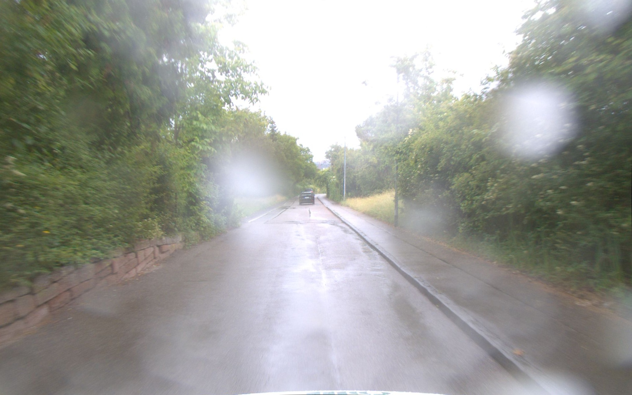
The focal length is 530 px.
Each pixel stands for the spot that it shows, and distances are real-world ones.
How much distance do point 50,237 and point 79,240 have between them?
1.06 metres

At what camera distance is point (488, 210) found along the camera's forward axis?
11.2 metres

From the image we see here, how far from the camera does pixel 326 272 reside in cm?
1028

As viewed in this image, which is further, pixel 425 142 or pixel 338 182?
pixel 338 182

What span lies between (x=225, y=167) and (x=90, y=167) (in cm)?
1332

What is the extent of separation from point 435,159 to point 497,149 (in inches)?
165

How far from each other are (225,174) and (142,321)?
13992mm

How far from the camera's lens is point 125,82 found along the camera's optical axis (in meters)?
7.28

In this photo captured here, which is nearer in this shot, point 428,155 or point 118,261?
point 118,261

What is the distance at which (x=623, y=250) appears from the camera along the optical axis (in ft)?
22.8

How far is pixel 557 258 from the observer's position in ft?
28.2

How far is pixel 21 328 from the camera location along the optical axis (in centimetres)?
565

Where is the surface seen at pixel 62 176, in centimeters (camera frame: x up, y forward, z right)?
(20, 652, -317)

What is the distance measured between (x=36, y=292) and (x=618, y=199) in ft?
23.7

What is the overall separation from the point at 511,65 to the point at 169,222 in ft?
26.5

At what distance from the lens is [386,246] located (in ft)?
46.4

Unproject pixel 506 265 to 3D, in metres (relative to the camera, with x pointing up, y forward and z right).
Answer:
(-1.24, 9.77, 3.40)

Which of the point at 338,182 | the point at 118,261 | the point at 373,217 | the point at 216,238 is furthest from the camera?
the point at 338,182

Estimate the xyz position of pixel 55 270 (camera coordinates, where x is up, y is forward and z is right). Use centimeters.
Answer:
(-87, 635, -318)

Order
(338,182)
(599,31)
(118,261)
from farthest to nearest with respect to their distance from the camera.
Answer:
(338,182)
(118,261)
(599,31)

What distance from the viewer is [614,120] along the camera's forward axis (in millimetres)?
6613

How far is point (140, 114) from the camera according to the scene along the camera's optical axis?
28.1 ft

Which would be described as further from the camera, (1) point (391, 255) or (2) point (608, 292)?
(1) point (391, 255)
